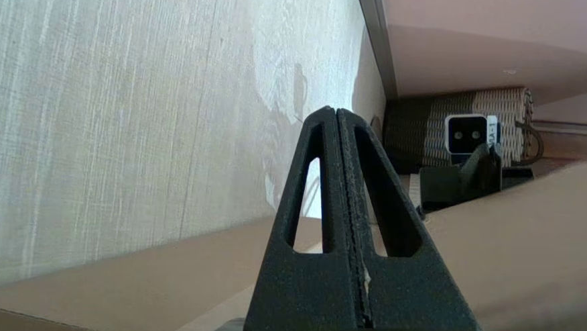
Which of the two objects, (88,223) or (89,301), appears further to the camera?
(88,223)

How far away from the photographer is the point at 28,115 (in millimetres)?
179

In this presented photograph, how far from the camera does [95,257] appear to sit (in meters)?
0.222

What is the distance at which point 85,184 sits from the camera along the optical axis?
0.690ft

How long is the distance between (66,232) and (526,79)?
108.8 cm

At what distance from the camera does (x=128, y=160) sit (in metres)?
0.239

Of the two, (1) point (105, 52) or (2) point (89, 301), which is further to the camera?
(1) point (105, 52)

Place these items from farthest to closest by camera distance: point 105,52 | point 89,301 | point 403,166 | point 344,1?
point 403,166
point 344,1
point 105,52
point 89,301

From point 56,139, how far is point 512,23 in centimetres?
85.8

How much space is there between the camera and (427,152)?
1.139m

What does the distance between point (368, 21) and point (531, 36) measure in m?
0.334

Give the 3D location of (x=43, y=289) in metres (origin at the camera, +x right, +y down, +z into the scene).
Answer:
(-0.097, 0.048, 0.171)

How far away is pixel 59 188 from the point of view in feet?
0.647

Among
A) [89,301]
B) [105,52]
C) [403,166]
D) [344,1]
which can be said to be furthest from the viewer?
[403,166]

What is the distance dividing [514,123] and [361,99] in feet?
1.520

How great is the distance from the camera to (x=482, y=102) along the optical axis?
1.110 metres

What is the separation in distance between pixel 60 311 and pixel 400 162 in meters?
1.089

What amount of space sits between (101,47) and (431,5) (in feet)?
2.348

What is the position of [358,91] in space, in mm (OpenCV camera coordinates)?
(125, -142, 828)

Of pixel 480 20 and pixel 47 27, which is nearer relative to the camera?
pixel 47 27

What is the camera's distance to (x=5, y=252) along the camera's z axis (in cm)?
17.5

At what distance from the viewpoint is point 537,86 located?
105.3cm

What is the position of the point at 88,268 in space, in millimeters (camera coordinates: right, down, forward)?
(-95, 48, 205)
